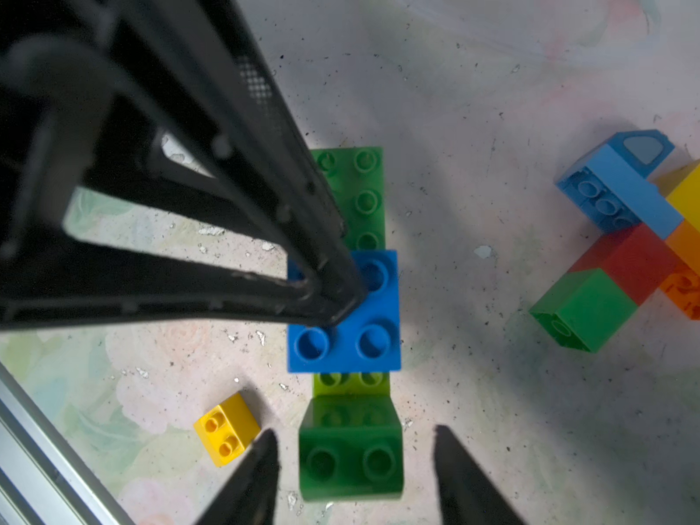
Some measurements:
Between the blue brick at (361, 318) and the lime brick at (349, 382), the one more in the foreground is the blue brick.
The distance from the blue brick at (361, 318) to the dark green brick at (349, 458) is four centimetres.
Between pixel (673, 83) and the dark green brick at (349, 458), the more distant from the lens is pixel (673, 83).
